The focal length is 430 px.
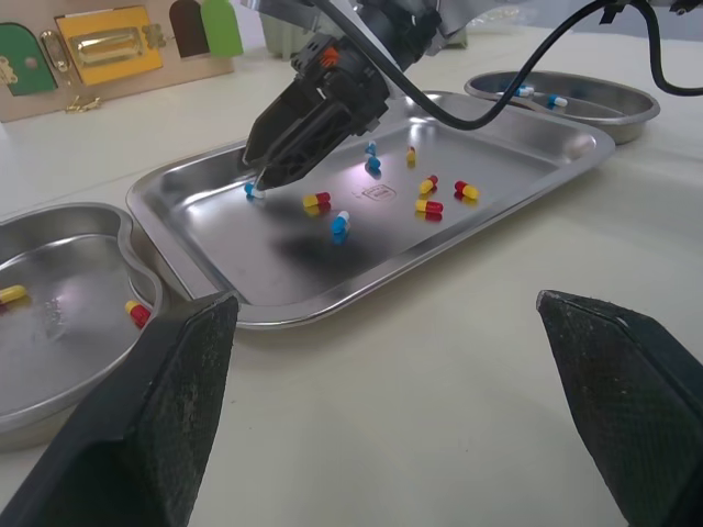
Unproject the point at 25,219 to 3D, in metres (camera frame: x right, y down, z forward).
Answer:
(-0.196, -0.027, 0.255)

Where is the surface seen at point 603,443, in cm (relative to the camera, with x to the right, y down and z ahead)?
(4.6, 3.3, 7.8)

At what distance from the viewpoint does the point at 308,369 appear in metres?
0.19

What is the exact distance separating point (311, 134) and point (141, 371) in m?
0.21

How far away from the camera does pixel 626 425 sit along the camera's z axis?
71 millimetres

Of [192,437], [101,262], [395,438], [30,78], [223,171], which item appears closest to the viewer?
[192,437]

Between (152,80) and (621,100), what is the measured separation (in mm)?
547

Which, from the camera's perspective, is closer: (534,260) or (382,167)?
(534,260)

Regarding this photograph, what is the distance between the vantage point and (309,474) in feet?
0.49

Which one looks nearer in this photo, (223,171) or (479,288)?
(479,288)

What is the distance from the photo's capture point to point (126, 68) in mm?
538

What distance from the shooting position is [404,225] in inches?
10.65

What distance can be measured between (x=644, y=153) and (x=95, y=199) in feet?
1.40

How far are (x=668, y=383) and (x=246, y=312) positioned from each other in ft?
0.49

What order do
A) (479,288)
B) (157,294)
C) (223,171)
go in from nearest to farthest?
(157,294), (479,288), (223,171)

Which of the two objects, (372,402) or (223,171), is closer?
(372,402)

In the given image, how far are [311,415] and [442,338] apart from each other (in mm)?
68

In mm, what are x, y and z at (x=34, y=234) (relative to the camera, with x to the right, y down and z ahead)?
(-194, -18, 260)

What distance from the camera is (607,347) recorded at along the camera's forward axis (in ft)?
0.25

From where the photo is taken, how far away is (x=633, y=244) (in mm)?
240

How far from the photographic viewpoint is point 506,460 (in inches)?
5.81

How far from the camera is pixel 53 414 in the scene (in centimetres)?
15.1

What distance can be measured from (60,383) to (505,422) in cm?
18.6
